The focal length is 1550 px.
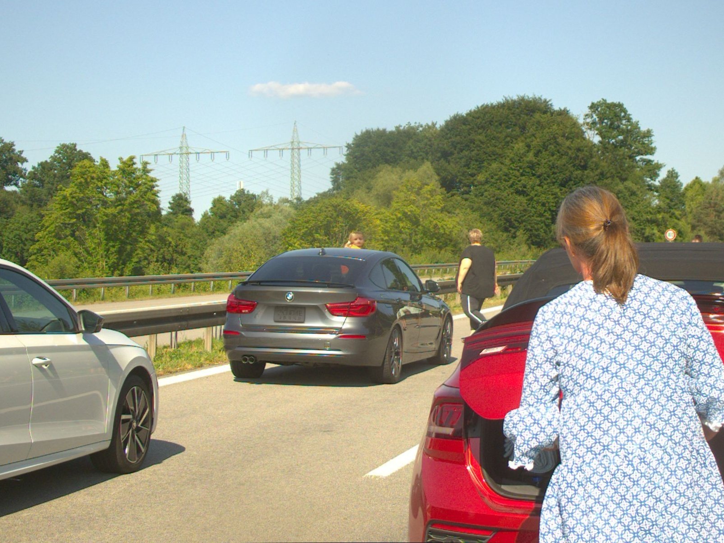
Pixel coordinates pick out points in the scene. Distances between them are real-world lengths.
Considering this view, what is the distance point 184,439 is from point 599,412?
8169mm

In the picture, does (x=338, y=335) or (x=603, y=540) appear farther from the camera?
(x=338, y=335)

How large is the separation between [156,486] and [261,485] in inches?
26.0

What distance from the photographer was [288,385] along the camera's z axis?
653 inches

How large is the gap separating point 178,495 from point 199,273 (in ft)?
155

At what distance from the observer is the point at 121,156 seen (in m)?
73.5

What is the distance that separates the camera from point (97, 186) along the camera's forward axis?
245 ft

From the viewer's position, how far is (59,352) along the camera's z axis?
8.88m

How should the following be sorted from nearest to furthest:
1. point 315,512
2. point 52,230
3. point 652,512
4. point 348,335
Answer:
1. point 652,512
2. point 315,512
3. point 348,335
4. point 52,230

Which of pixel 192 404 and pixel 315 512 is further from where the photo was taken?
pixel 192 404

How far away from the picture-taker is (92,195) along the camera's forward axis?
249ft

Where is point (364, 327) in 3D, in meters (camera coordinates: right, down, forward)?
(0.02, 0.58, 16.17)

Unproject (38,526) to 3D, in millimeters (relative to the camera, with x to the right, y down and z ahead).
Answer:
(-1734, 1359, 8316)

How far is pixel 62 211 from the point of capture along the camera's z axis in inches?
2945

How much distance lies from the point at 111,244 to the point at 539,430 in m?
71.8

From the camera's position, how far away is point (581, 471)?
391 centimetres

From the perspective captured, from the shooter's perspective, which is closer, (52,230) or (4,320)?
(4,320)

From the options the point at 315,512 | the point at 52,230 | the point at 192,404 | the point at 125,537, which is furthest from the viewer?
the point at 52,230

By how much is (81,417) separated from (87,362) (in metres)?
0.33

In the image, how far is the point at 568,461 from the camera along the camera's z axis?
4252 millimetres

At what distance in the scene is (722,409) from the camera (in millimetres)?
3930

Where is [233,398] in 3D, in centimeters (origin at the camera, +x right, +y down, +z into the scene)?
(-125, 123, 1505)

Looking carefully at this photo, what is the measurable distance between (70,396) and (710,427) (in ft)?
18.7
